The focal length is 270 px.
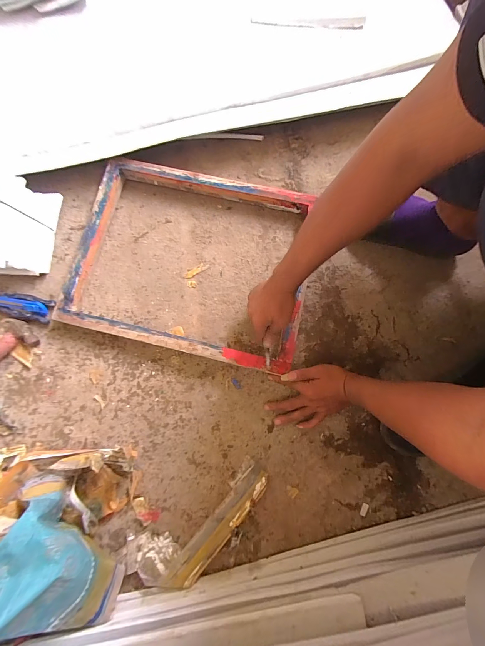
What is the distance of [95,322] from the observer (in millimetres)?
553

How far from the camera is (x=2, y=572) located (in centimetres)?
35.6

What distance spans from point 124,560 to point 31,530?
0.630 feet

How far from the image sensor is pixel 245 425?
1.791 ft

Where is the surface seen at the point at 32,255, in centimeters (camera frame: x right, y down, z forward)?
(-45.4, -14.5, 58.9)

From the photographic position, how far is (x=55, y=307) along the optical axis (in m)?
0.565

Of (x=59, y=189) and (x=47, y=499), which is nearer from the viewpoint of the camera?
(x=47, y=499)

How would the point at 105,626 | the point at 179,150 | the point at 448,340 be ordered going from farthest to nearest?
1. the point at 179,150
2. the point at 448,340
3. the point at 105,626

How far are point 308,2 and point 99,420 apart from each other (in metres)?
1.008

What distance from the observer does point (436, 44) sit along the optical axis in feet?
2.072

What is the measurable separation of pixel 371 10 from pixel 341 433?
91.8 cm

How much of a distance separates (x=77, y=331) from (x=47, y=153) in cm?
40.4

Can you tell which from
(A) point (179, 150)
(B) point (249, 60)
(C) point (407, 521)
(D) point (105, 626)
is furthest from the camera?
(B) point (249, 60)

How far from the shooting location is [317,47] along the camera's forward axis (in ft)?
2.142

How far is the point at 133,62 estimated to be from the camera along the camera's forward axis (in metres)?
0.749

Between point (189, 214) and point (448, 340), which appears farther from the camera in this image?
point (189, 214)

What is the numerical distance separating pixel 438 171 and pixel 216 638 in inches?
26.46

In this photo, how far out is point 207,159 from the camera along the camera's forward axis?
0.650 metres

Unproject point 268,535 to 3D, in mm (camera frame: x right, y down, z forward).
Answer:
(48, 389, 499)

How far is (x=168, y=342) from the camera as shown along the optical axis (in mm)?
545

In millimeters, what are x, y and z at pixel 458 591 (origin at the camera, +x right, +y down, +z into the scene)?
(311, 387, 392)

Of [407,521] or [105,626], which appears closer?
[105,626]

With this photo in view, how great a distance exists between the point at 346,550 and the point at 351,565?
25 mm
